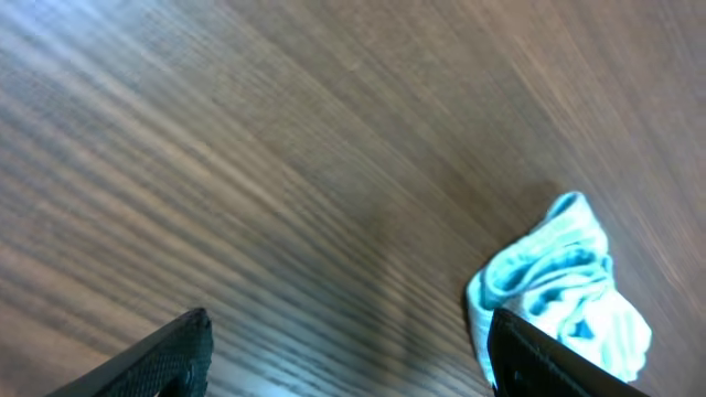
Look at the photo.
the garment at (545, 279) left-right relation to gripper: Right
gripper advance to level with the garment at (545, 279): 96 mm
